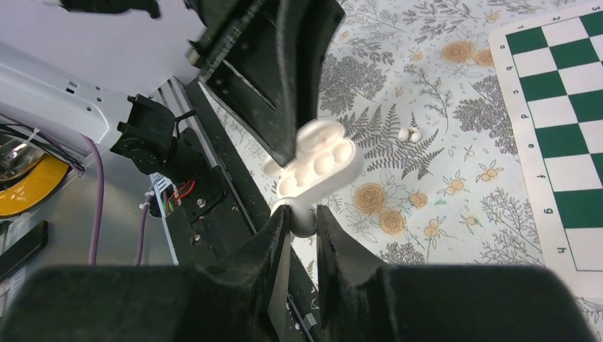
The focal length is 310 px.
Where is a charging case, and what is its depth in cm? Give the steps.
Location: (325, 167)
Opposite edges: (278, 181), (351, 140)
Size in pixels = sqrt((351 - 278)^2 + (181 - 140)^2) = 84 px
Real size ≈ 5.9 cm
Distance = focal length * real size / size in pixels = 310 * 5.9 / 84 = 21.8 cm
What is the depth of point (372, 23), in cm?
51.1
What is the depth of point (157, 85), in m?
0.725
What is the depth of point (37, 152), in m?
0.707
